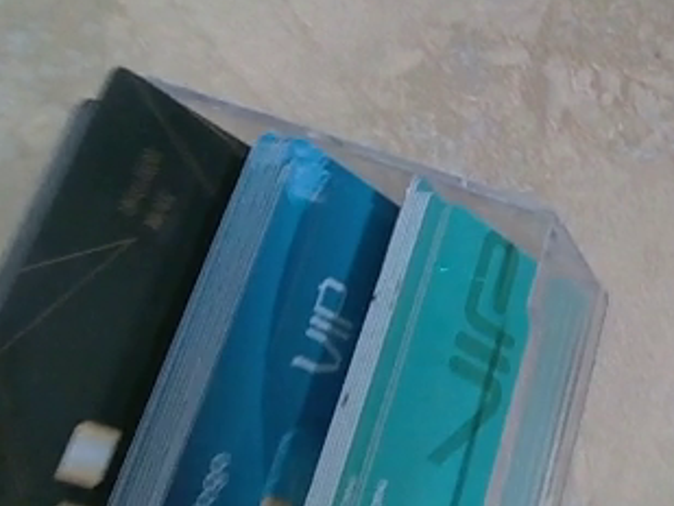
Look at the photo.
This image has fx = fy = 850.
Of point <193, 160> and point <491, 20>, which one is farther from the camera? point <491, 20>
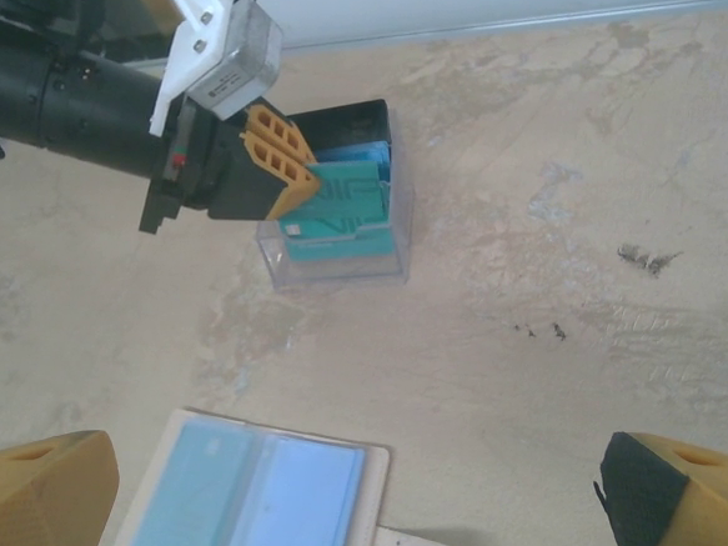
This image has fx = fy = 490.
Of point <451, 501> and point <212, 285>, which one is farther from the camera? point <212, 285>
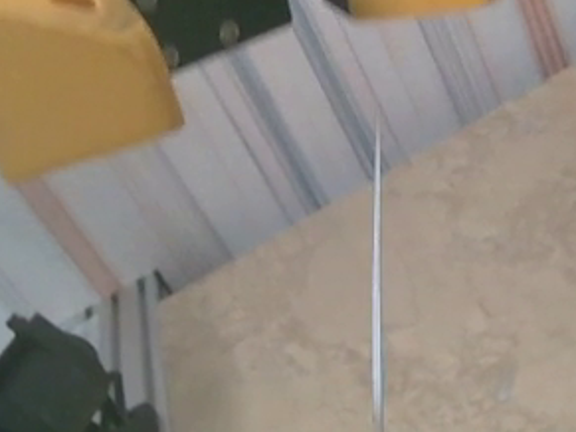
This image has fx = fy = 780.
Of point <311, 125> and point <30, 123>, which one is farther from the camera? point <311, 125>
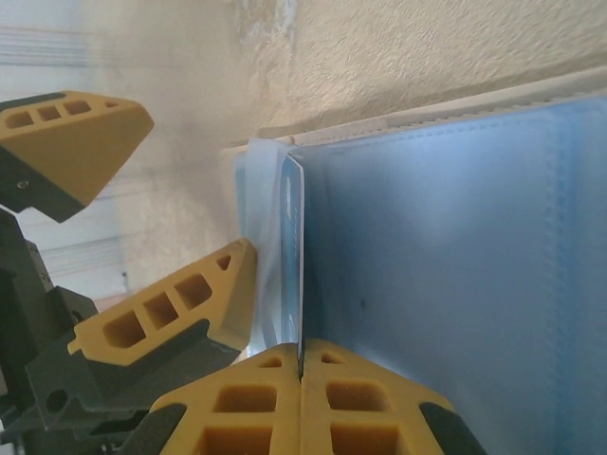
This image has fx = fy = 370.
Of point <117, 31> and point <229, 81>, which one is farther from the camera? point <117, 31>
